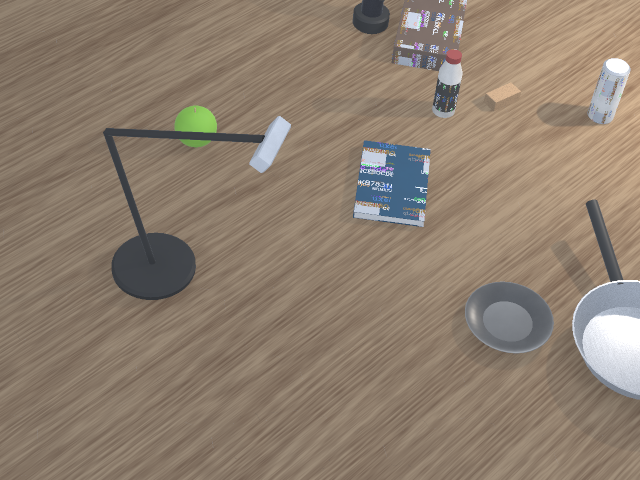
**Question:** Does the can seen at (608,90) measure less than 0.027 meters from side to side?
**Answer:** No.

**Question:** I'm wondering whether the book seen at (392,184) is less wide than 0.075 meters.
**Answer:** No.

**Question:** What distance is the can seen at (608,90) from the camera at? No need to be exact.
**Answer:** About 2.1 meters.

